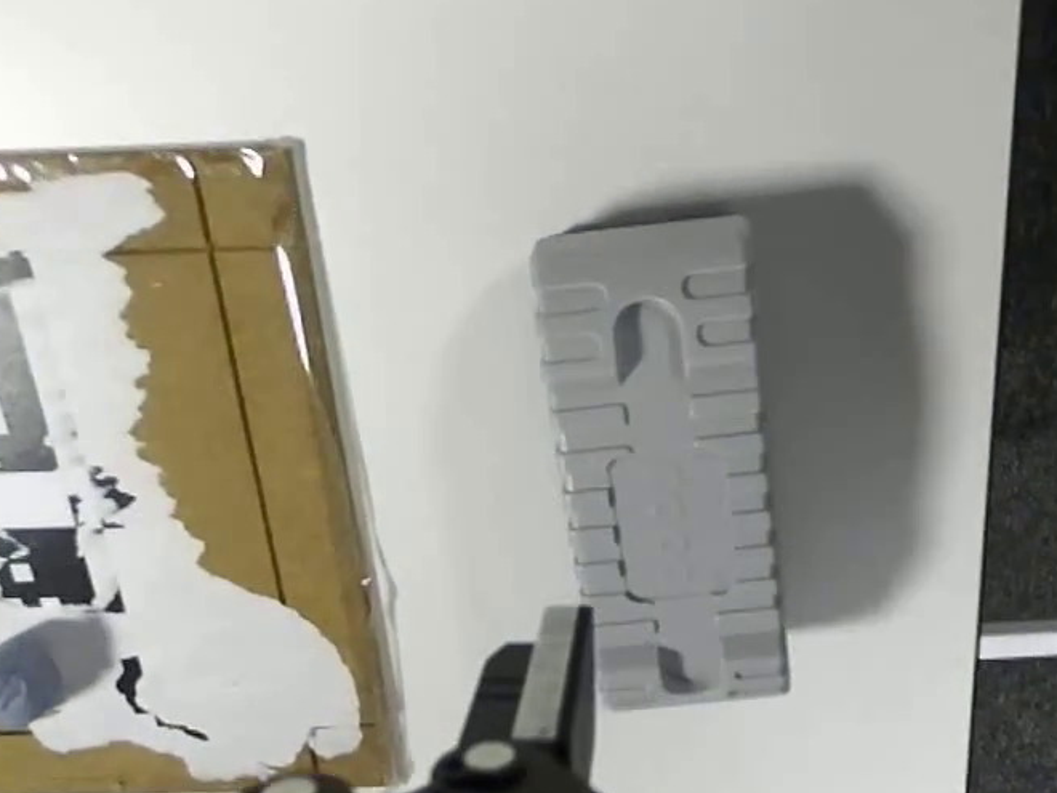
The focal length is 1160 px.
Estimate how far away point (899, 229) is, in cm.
31.0
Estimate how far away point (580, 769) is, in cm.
13.0
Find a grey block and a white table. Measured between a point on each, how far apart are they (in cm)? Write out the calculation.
Grey block: at (670, 470), depth ≈ 27.9 cm
White table: at (711, 69), depth ≈ 29.4 cm
Gap across the image ≈ 10.2 cm
Depth gap = 29.4 − 27.9 = 1.5 cm
Straight-line distance = √(gap across the image² + depth gap²) = √(10.2² + 1.5²) = 10.3 cm
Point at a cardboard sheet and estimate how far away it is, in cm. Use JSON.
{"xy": [196, 375], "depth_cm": 32.7}
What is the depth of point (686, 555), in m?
0.289
